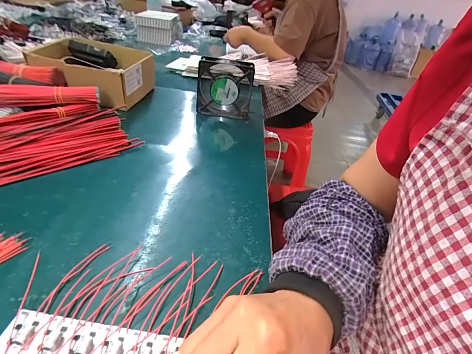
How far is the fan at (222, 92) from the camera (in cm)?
64.2
